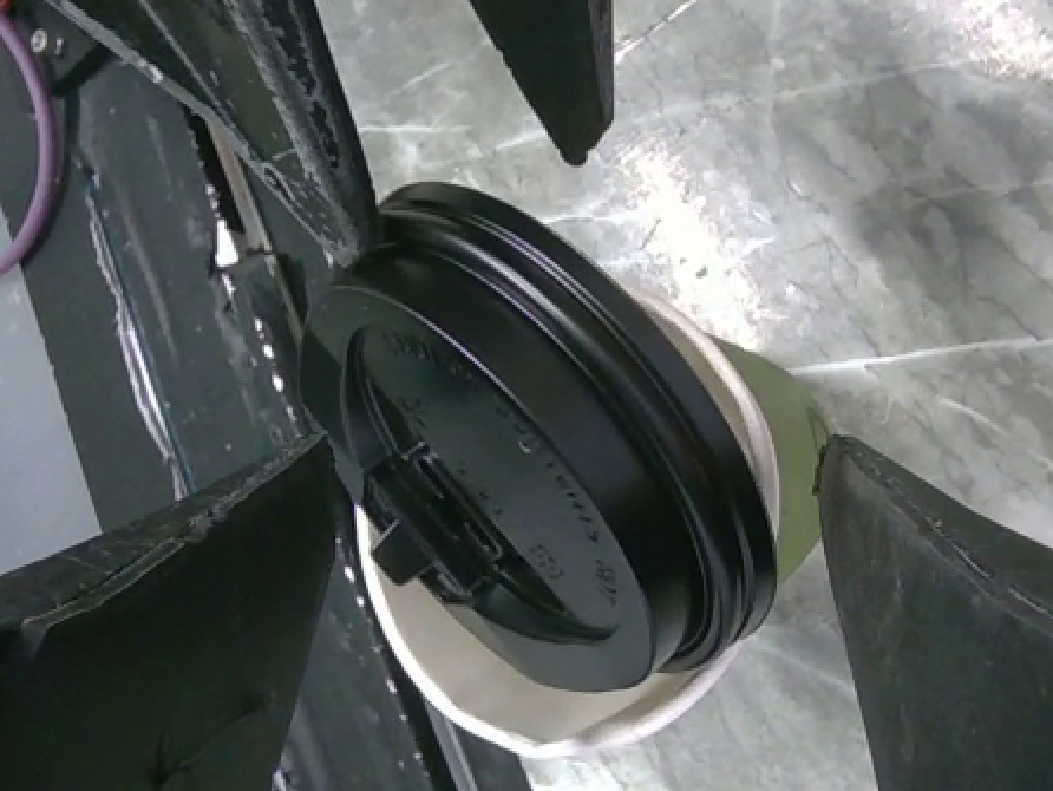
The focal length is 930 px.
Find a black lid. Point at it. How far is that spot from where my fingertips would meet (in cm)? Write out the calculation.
Where the fingertips would meet: pixel (576, 457), depth ≈ 14.9 cm
Black lid: pixel (541, 463), depth ≈ 12.5 cm
Ahead = object depth - fingertip depth = 12.5 - 14.9 = -2.4 cm
Right of the fingertips ≈ -0.4 cm
Down from the fingertips ≈ -0.2 cm
Straight-line distance = √(ahead² + right² + down²) = √((-2.4)² + (-0.4)² + (-0.2)²) = 2.4 cm
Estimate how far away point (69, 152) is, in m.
0.406
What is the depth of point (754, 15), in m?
0.272
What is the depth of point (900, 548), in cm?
10.7
